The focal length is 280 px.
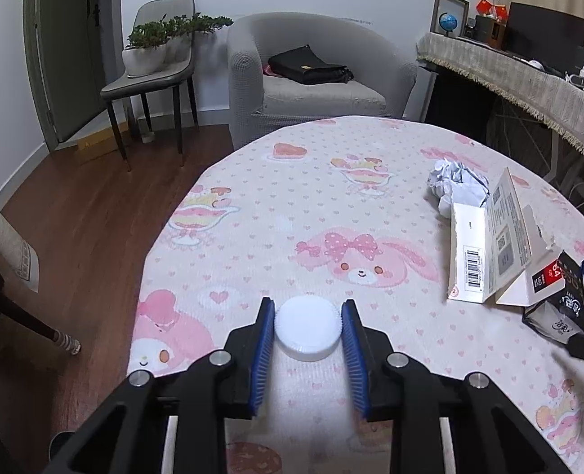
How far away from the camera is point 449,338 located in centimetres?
12.1

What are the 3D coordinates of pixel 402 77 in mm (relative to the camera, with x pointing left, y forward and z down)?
(-408, 854, -605)

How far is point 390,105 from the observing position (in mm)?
949

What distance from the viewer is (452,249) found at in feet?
0.502

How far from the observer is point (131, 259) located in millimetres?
804

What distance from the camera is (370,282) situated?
0.480ft

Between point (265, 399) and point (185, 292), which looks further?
point (185, 292)

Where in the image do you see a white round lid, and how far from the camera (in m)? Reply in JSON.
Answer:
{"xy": [308, 326], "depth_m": 0.119}

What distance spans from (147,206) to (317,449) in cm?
109.3

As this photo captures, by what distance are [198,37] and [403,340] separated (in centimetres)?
160.8

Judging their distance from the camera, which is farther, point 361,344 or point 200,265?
point 200,265

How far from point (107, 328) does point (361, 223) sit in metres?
0.773

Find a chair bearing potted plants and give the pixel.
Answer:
[169, 10]

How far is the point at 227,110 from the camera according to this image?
4.840 ft

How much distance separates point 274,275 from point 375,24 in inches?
63.54

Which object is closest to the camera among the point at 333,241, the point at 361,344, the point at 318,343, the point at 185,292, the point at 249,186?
the point at 361,344

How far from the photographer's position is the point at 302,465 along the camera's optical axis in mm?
81

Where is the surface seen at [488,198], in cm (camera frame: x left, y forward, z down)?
(-14.0, 16.1, -2.8)

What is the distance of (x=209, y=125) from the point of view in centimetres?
152.6

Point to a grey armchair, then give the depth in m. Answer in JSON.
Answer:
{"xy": [317, 97], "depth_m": 0.894}
